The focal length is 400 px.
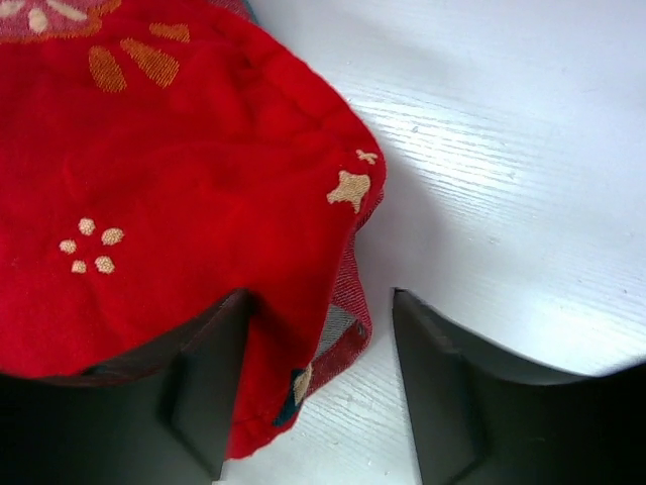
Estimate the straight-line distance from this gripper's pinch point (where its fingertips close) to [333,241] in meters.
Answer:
0.024

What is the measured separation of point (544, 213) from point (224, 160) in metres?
0.170

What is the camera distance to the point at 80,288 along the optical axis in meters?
0.184

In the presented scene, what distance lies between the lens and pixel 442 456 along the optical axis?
0.085 metres

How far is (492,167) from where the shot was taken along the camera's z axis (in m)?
0.227

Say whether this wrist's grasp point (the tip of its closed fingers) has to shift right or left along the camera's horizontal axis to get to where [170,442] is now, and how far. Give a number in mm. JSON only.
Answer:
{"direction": "left", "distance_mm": 28}

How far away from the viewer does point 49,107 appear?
0.221 meters

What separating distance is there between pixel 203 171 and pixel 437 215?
137 mm

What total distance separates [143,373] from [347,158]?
13.0 cm

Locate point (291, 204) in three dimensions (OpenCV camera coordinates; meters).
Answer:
(-0.012, -0.015, 0.169)

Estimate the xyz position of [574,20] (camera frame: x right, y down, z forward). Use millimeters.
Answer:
(137, -118, 211)

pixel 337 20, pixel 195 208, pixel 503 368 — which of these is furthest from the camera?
pixel 337 20

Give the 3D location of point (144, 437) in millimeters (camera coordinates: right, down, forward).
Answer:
(-29, 32, 65)

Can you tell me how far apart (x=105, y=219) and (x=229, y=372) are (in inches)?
4.73

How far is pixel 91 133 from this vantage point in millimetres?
213

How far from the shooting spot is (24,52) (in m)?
0.233

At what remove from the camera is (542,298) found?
212 millimetres

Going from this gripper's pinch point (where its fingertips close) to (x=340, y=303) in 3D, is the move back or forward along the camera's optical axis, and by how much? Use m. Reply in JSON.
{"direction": "forward", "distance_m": 0.043}

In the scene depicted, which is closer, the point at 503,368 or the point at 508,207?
the point at 503,368

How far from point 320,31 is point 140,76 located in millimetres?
133

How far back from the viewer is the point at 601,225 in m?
0.201

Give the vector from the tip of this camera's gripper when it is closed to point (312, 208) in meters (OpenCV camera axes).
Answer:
(-0.003, -0.034, 0.017)

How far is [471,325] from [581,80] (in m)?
0.145

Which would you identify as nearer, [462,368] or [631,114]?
[462,368]

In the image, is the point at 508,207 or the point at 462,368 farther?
the point at 508,207

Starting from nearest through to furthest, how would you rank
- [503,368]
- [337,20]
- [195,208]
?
1. [503,368]
2. [195,208]
3. [337,20]

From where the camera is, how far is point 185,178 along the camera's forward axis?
7.50 inches
